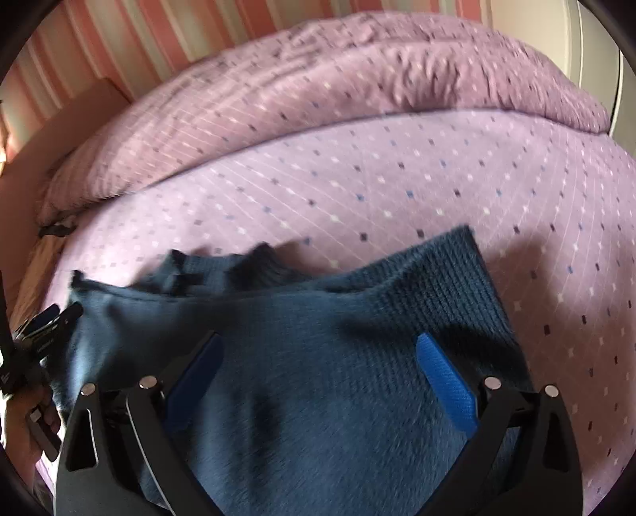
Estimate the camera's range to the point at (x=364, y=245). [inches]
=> 8.4
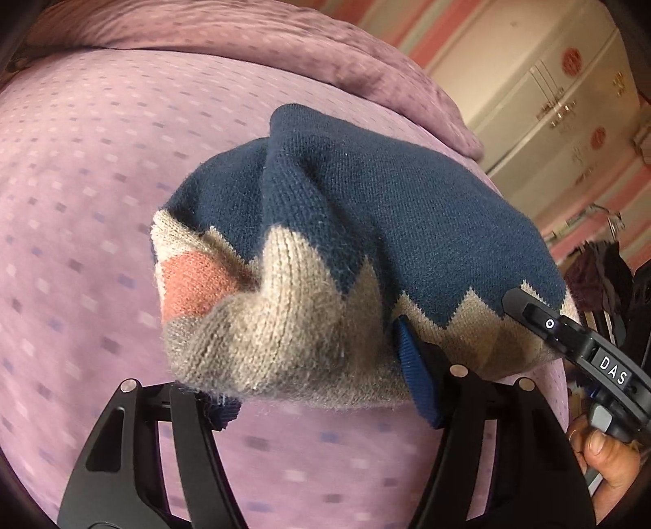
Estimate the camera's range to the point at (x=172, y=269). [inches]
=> 3.3
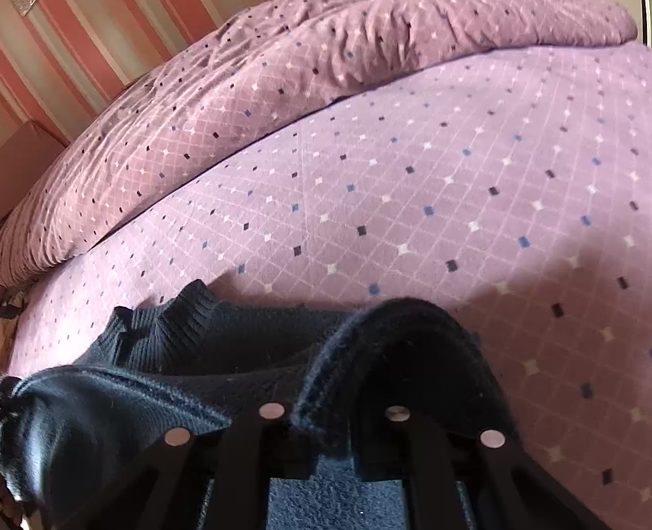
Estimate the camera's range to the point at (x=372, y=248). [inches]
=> 8.5
